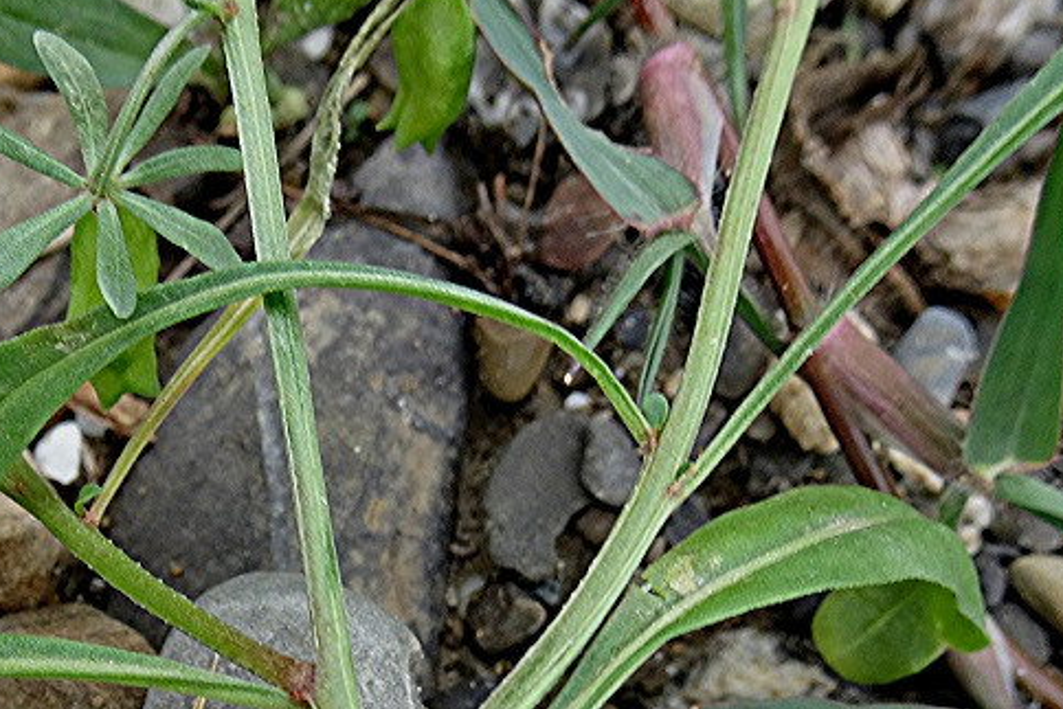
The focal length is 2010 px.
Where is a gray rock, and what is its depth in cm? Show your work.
Pixel: (359, 431)
Edges: (196, 593), (455, 181)
Size in pixels = √((455 − 196)² + (593 − 181)²) = 487 px
Actual size ≈ 4.5 cm
Depth = focal length × actual size / size in pixels = 2010 × 4.5 / 487 = 18.6 cm
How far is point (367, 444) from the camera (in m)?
0.18
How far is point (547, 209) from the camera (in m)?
0.19
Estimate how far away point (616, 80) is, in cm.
19.6
